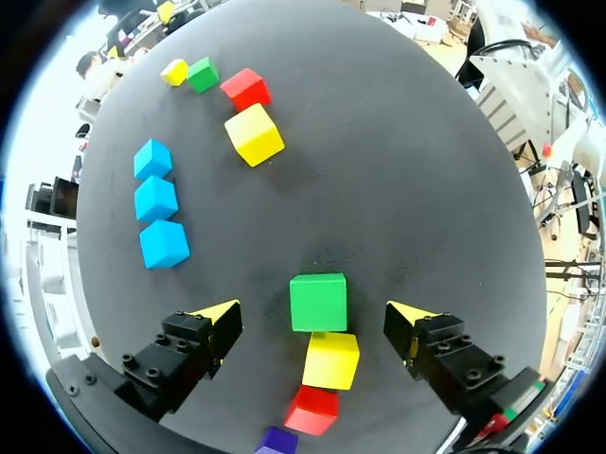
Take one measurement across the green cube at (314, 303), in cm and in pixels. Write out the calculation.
Physical size ≈ 3.1 cm
Endpoints: (290, 303), (347, 303)
Size in the image = 347 − 290 = 57 px
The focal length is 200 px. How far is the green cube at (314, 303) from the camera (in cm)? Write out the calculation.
Distance from the camera = focal length × physical size ÷ size in the image = 200 × 3.1 ÷ 57 = 10.9 cm
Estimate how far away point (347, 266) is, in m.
0.131
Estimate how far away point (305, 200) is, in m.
0.139
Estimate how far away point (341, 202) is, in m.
0.136
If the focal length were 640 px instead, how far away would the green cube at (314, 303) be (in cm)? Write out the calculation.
Distance from the camera = focal length × physical size ÷ size in the image = 640 × 3.1 ÷ 57 = 34.8 cm
